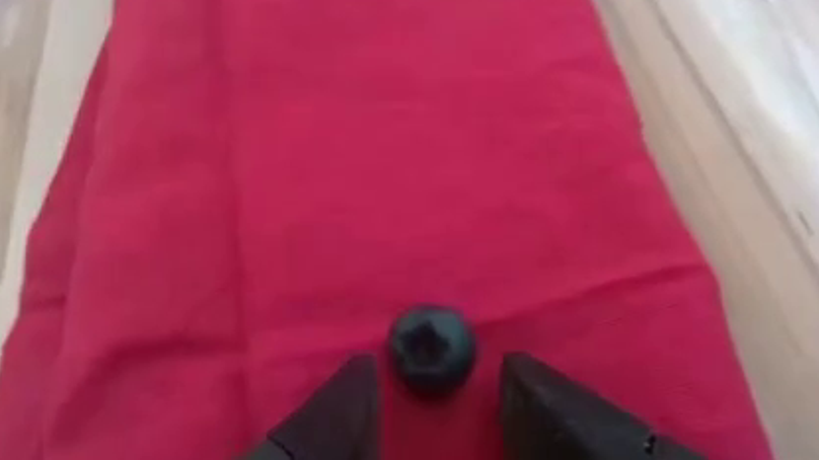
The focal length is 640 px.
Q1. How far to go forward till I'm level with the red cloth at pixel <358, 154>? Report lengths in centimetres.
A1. 4.3 centimetres.

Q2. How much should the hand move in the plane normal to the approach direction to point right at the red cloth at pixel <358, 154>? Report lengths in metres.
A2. Left: 0.015 metres / up: 0.029 metres.

